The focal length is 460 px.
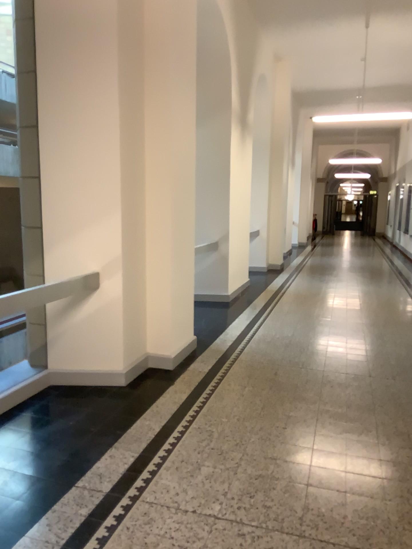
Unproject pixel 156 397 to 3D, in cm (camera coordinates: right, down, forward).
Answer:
(-40, 98, 360)

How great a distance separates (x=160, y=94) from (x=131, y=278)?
163 cm

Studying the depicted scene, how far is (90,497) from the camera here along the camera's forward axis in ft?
7.67

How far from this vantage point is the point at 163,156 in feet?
13.3

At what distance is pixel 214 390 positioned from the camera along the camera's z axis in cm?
373

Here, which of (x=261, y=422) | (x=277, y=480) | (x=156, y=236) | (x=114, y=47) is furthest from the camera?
(x=156, y=236)

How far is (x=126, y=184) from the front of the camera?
3.69 meters

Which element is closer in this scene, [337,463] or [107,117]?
[337,463]

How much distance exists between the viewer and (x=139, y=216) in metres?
3.90

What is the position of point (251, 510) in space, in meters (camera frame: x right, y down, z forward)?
(0.22, 1.18, 2.26)

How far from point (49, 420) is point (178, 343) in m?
1.59

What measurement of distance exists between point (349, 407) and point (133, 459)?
5.55 feet

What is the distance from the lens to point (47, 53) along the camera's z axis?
3420 millimetres

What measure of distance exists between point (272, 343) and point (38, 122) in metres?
3.13

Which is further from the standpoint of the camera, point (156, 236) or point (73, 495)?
point (156, 236)

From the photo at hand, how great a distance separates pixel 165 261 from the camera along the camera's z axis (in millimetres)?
4215

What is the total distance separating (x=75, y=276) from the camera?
11.8 feet

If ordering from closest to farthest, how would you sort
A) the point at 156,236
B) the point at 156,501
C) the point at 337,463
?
the point at 156,501 → the point at 337,463 → the point at 156,236

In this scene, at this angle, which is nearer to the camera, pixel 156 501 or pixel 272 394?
pixel 156 501

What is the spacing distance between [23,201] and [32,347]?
1192 mm

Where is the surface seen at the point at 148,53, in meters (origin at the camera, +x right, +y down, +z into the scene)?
(-0.50, -1.85, 3.84)

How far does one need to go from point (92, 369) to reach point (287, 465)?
185 centimetres

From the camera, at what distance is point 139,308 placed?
13.1ft
